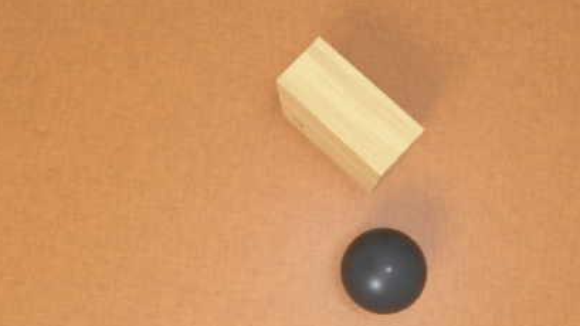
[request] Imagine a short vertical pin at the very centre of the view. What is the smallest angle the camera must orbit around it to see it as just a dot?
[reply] 13°.
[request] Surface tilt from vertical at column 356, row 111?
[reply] 90°.
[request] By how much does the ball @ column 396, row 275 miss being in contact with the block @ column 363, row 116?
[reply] 32 mm.
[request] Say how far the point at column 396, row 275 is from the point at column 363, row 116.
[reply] 115 mm.
